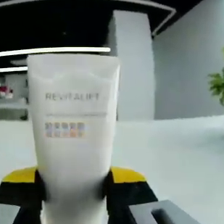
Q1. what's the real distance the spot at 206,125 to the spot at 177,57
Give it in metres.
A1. About 2.579m.

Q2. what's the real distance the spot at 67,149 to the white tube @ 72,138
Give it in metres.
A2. About 0.007m.

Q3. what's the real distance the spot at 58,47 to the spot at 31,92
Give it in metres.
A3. About 4.846m.

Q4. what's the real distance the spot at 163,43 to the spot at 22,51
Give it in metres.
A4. About 4.154m.

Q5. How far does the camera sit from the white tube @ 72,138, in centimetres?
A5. About 8.1cm.

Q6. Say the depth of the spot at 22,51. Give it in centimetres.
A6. I'd say 396.3cm.

